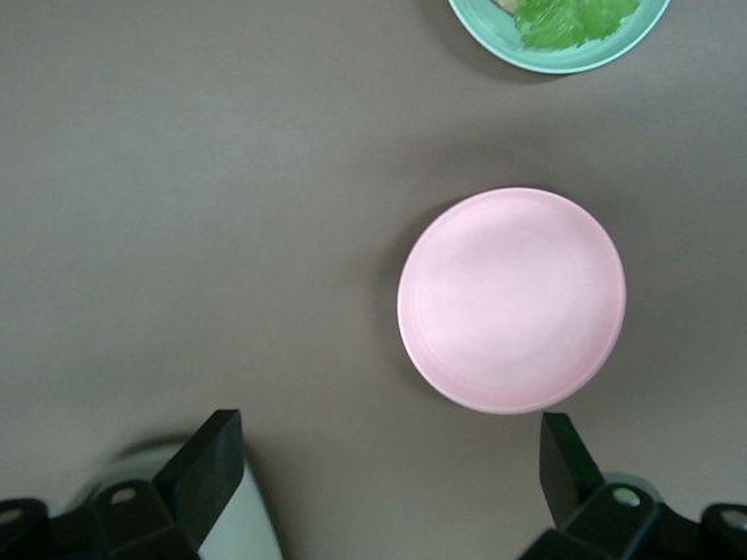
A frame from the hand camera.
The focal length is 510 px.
<question>If an object at the centre and the pink plate near (513,284) were listed from right to left, would the pink plate near (513,284) be listed before or after the centre object?</question>
<answer>Before</answer>
<question>Imagine arms parked at each side of the frame. Which arm, right or left, would need to stretch more to reach the pink plate near (513,284)?</question>
<answer>Left</answer>
